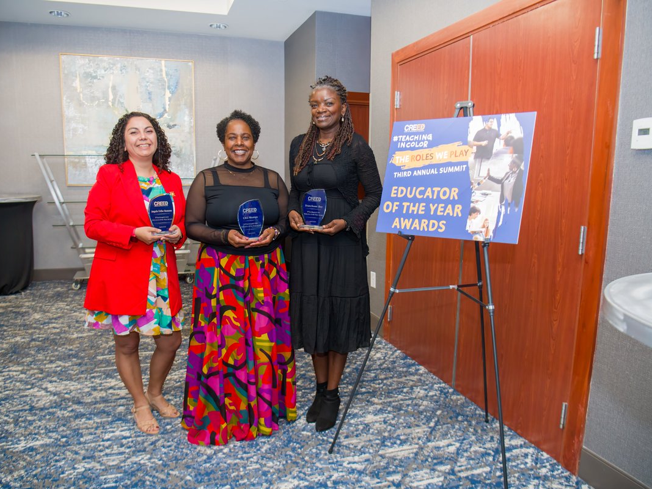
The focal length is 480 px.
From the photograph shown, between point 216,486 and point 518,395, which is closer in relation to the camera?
point 216,486

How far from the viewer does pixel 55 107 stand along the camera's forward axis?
523cm

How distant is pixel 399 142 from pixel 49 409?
2.22 metres

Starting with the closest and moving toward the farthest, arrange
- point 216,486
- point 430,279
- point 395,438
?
point 216,486, point 395,438, point 430,279

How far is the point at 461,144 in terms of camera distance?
1.92 m

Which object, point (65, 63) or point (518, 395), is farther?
point (65, 63)

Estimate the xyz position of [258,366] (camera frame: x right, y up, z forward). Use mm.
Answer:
(-301, -546, 2142)

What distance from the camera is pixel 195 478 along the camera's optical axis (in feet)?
6.22

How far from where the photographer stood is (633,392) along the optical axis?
1.73 m

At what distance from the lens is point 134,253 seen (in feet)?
6.69

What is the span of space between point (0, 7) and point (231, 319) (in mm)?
4528

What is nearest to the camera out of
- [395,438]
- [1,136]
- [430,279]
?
[395,438]

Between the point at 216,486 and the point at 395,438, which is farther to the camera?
the point at 395,438

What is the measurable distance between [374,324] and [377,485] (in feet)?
6.28

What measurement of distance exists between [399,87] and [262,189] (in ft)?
4.99

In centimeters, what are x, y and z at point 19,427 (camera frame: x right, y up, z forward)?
(-147, -88, 228)

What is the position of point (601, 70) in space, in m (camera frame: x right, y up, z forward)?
(1.02, 0.64, 1.77)

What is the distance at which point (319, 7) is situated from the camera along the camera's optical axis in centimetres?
453

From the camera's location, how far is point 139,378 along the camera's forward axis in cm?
229

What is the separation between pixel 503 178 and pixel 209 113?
4.56 m

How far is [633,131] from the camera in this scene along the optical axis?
168 cm

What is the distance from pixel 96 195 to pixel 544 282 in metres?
1.95

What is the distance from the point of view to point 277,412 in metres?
2.27
